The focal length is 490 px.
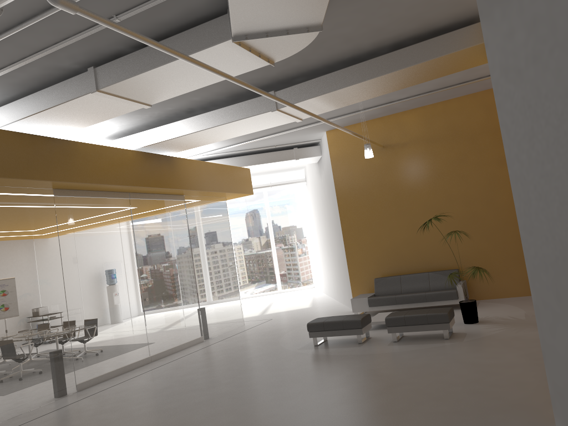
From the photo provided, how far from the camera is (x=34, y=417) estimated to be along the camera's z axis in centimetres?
668

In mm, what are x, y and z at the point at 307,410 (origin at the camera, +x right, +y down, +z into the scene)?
(253, 2120, 5288)

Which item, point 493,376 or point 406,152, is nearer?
point 493,376

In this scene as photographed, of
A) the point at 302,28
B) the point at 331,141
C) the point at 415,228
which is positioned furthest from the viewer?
the point at 331,141

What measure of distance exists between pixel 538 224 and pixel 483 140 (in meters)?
7.49

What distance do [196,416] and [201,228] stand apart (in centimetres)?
625

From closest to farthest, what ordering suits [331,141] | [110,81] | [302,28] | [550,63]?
[550,63] < [302,28] < [110,81] < [331,141]

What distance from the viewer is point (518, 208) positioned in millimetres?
4066

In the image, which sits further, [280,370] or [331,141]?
[331,141]

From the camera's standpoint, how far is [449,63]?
286 inches

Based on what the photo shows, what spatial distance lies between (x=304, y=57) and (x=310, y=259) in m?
13.5

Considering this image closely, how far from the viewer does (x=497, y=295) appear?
417 inches

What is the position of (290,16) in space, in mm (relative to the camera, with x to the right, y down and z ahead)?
(66, -2031, 5082)

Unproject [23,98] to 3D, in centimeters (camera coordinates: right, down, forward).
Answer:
(-366, -161, 692)

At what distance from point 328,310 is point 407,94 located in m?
5.83

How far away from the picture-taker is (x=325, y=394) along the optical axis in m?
5.75

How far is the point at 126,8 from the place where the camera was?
519cm

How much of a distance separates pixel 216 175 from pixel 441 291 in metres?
5.61

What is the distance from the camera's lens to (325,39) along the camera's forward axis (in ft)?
22.1

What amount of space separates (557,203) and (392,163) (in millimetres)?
8159

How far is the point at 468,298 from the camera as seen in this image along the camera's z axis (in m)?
10.9

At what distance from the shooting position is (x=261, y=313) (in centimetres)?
1438

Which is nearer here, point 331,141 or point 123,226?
point 123,226
